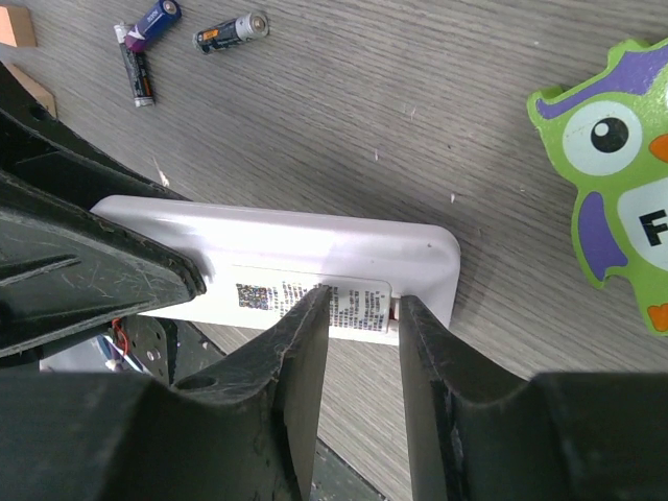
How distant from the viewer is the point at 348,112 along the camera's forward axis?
173 mm

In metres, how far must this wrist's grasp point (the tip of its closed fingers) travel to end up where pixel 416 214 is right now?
0.042

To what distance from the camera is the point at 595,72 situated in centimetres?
11.3

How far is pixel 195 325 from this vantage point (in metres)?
0.323

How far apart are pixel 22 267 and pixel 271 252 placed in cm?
8.0

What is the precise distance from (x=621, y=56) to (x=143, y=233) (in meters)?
0.147

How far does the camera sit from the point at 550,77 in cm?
12.1

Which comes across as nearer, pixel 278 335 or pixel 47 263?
pixel 278 335

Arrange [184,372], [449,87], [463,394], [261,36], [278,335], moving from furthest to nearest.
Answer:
[184,372], [261,36], [449,87], [278,335], [463,394]

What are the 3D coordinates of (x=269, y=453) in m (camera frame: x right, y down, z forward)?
(-0.009, 0.029, 0.065)

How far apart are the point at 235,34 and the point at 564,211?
146 millimetres

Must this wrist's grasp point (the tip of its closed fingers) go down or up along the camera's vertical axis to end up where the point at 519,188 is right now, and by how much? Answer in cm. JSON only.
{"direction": "up", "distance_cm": 3.7}

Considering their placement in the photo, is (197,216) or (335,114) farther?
(335,114)

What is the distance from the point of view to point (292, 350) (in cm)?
9.4

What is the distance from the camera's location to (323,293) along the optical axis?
0.142 meters

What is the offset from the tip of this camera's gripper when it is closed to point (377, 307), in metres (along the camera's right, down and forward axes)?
(0.005, 0.002, 0.001)

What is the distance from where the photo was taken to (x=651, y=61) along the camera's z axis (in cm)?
9.0

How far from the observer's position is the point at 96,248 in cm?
14.6

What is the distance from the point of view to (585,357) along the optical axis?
0.140 metres

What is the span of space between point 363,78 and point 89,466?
0.510 feet

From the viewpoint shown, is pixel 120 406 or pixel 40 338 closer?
pixel 120 406

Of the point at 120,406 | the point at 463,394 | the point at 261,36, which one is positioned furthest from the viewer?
the point at 261,36

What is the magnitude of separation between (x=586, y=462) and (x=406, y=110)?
14.2 cm

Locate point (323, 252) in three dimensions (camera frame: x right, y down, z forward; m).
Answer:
(-0.003, 0.000, 0.146)

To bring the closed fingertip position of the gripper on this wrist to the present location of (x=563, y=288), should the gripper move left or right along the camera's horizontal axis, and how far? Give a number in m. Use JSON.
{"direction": "right", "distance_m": 0.063}

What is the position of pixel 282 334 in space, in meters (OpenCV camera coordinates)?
(-0.011, 0.019, 0.104)

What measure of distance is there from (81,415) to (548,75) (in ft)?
0.434
